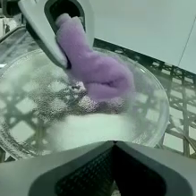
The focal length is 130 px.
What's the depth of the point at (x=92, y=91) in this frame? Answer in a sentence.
It's 0.156 m away.
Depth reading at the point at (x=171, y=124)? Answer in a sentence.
The point at (x=171, y=124) sits about 0.173 m away.
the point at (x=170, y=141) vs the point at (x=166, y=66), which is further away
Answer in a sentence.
The point at (x=166, y=66) is farther.
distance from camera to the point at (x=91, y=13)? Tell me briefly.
Estimated at 0.177 m.
